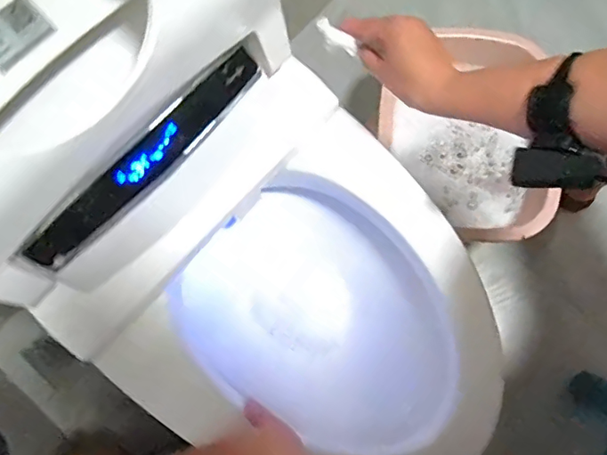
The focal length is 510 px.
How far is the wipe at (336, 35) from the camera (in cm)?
55.6
